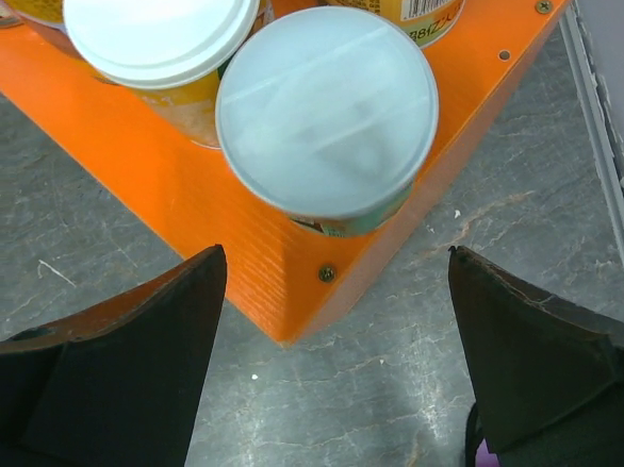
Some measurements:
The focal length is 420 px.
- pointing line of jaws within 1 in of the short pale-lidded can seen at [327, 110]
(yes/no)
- no
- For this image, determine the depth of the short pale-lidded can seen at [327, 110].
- 4.8 in
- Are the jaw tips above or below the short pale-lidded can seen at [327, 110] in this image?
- below
